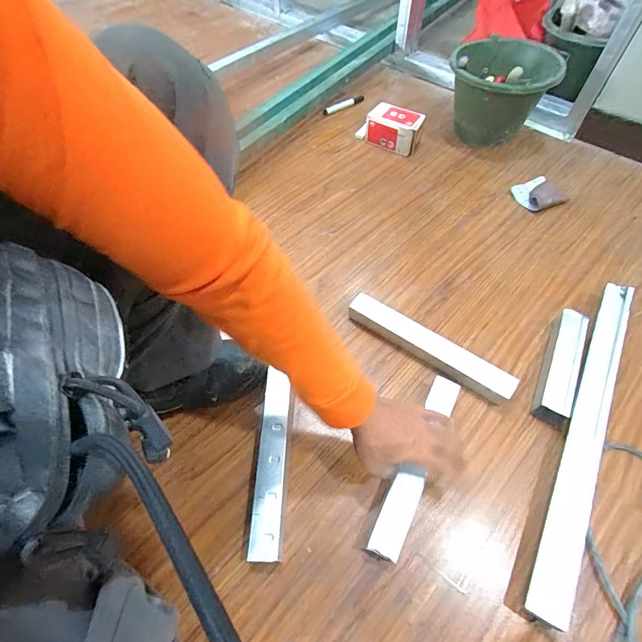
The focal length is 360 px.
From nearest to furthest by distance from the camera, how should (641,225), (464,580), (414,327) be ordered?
(464,580) → (414,327) → (641,225)

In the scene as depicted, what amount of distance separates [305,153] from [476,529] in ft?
2.976

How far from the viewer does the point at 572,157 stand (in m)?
0.857

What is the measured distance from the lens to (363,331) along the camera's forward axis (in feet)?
2.159

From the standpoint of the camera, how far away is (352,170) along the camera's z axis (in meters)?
0.924

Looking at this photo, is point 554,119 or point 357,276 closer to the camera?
point 357,276

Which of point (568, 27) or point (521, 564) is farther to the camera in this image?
point (568, 27)

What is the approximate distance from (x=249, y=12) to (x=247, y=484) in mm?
1857

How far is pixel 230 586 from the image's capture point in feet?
1.503

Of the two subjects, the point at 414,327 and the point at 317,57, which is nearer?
the point at 414,327

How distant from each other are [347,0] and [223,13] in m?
0.538

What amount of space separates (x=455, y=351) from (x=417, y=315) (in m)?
0.113

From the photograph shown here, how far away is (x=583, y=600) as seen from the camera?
43.6 cm

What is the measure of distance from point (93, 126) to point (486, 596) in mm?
599

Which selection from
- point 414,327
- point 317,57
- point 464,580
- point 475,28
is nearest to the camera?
point 464,580

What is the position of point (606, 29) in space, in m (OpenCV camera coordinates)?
(0.704, -0.720, 0.894)

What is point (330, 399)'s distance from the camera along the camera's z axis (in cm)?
38.0

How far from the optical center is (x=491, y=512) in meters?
0.493

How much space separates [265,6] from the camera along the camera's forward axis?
1.514 m

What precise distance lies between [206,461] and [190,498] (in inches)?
2.06

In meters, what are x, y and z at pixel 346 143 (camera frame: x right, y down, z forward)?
(0.069, -0.484, 0.986)

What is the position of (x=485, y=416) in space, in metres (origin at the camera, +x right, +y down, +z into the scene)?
(0.256, 0.148, 0.565)

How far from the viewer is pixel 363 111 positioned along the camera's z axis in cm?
108.1
